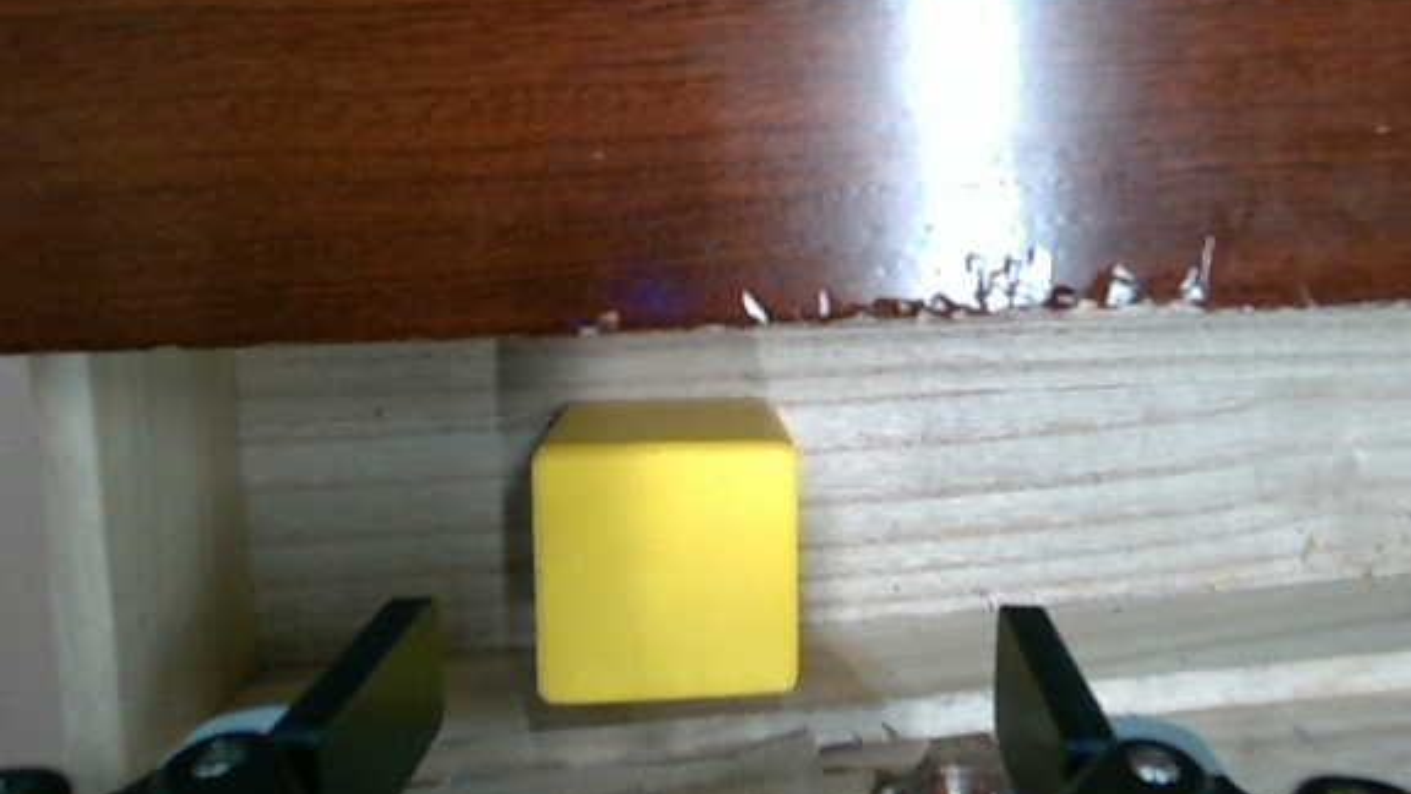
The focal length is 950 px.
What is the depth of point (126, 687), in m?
0.168
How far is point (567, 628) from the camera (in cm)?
17.0
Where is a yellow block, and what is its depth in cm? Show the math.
Position in the image: (667, 535)
Opposite edges: (534, 554), (796, 548)
Apparent size = sqrt((796 - 534)**2 + (554 - 548)**2) = 262 px
True size ~ 4.7 cm
Depth = focal length * true size / apparent size = 950 * 4.7 / 262 = 17.0 cm
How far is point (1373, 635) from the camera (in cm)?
21.6
